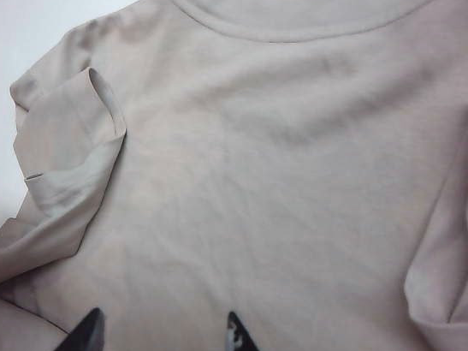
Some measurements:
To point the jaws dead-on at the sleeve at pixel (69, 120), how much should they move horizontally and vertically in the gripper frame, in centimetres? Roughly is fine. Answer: 10 centimetres left / 5 centimetres down
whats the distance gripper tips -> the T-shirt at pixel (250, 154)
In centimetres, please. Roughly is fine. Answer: 14 centimetres
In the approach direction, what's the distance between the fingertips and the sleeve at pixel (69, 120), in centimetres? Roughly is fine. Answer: 22 centimetres
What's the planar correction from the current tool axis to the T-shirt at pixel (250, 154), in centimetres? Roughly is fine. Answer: 4 centimetres right / 3 centimetres down
